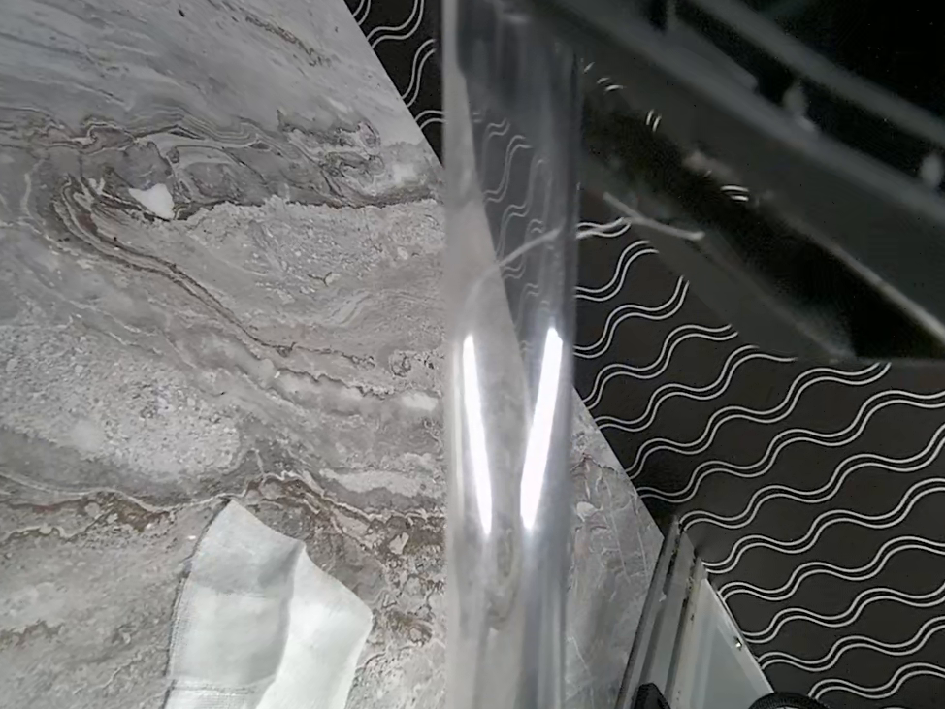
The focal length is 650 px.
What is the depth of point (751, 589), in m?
0.650
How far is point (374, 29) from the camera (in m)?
0.604
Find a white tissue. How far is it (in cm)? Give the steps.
Location: (270, 629)
Endpoints: (170, 653), (346, 700)
Size in pixels = √((346 - 170)² + (700 - 653)²) = 182 px
Actual size ≈ 7.8 cm
Distance = focal length · actual size / size in pixels = 650 · 7.8 / 182 = 27.9 cm
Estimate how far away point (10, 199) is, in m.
0.261
